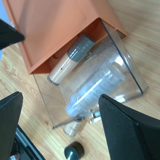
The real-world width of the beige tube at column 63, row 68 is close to 2.9cm.
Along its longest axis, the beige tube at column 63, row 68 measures 11.2cm.
